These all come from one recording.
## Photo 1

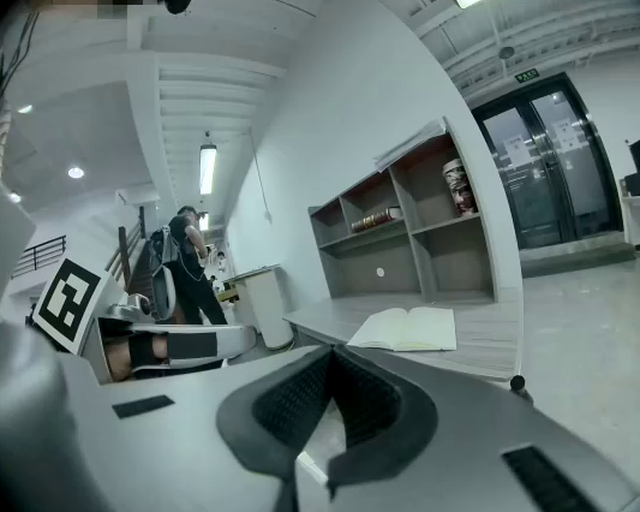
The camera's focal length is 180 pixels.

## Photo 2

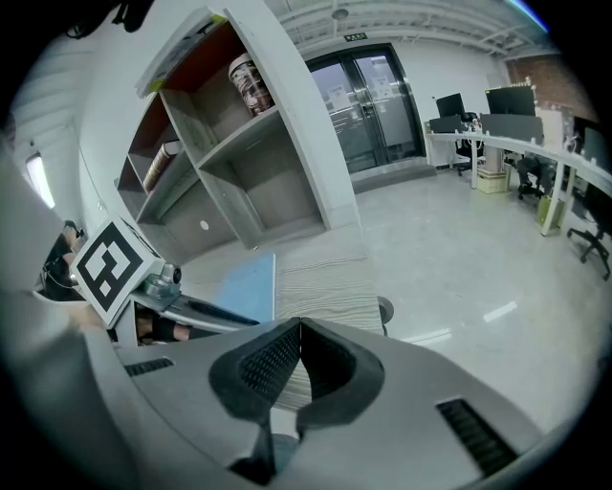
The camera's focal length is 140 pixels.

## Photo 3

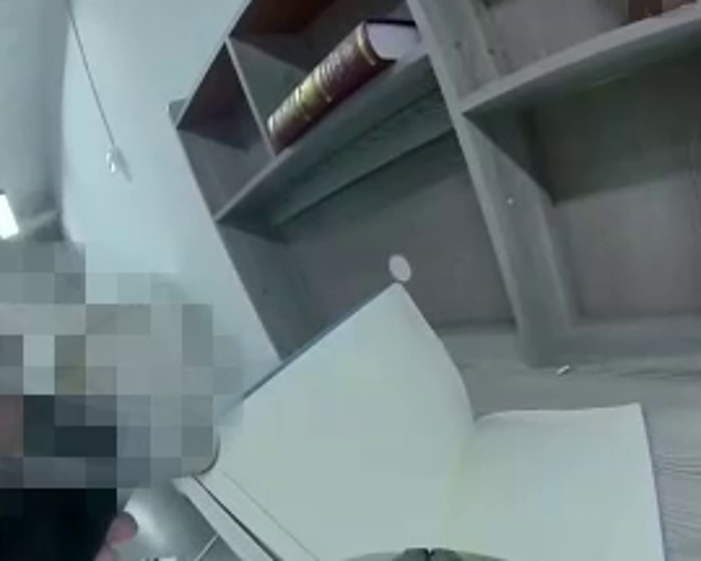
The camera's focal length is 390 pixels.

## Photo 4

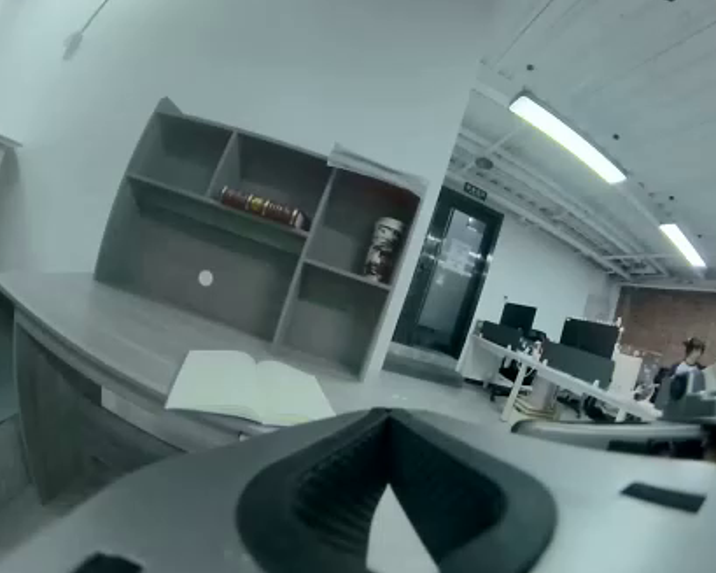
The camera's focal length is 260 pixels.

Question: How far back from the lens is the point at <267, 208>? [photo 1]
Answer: approximately 1.96 m

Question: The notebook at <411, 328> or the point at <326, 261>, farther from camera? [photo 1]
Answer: the point at <326, 261>

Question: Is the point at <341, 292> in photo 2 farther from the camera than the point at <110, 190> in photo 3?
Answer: no

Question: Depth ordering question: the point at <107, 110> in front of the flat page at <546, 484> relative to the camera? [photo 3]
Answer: no

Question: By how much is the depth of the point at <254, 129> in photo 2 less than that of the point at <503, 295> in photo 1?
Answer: 0.16 m

